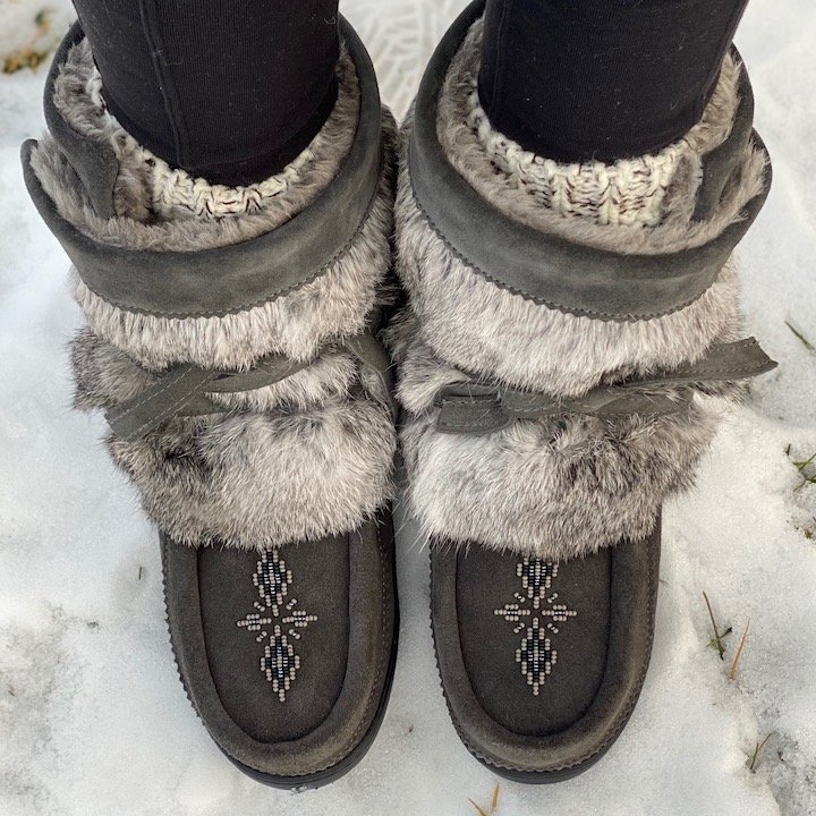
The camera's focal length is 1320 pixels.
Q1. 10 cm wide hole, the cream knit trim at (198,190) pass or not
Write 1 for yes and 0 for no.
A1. 1

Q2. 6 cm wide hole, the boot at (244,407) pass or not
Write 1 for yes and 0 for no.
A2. 0

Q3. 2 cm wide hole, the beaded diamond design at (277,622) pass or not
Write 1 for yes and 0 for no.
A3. 0

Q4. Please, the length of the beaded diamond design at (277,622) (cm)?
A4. 6.6 cm.

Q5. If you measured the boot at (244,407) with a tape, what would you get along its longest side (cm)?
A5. 33.1 cm.

